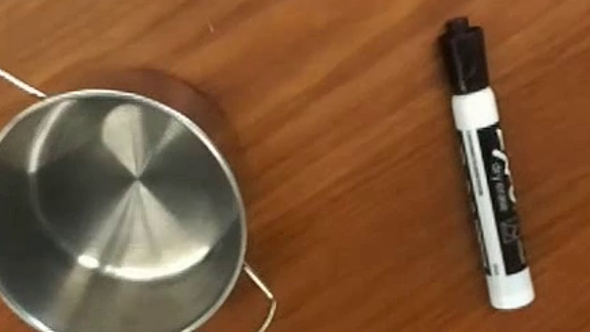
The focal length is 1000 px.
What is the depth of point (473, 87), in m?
0.400
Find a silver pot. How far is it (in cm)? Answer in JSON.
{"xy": [109, 218], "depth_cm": 41.7}
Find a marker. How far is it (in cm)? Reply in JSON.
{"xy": [491, 177], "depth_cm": 40.9}
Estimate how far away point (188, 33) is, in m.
0.399
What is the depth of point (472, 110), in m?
0.400
